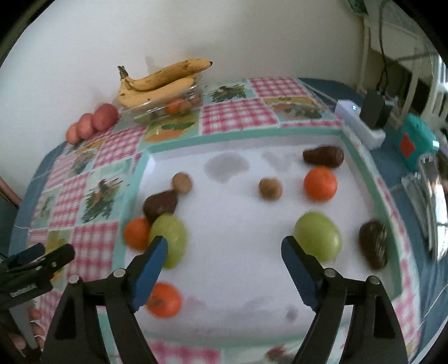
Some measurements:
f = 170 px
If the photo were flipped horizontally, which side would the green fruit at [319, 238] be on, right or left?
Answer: Left
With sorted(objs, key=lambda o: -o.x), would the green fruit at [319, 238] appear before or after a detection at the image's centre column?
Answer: Before
